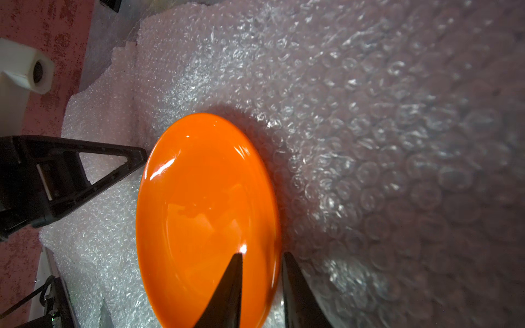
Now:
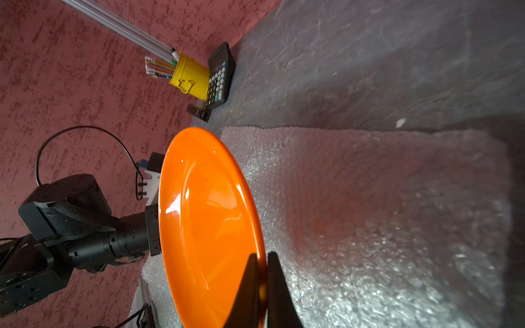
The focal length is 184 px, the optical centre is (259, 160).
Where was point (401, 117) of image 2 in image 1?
out of view
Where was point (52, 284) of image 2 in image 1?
moved
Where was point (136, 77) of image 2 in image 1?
out of view
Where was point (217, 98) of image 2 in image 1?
out of view
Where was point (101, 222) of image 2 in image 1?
moved
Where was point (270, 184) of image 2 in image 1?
[230, 102]
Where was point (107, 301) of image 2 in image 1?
out of view
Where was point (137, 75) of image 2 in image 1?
out of view
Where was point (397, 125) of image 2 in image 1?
out of view
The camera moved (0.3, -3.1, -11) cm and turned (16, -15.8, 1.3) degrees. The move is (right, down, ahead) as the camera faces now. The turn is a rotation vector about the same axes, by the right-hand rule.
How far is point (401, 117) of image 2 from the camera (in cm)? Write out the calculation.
Match in image 1: out of view, so can't triangulate
Depth ≈ 15.1 cm
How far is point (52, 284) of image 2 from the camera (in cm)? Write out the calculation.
Match in image 1: it moved, so can't triangulate
Depth ≈ 23.0 cm
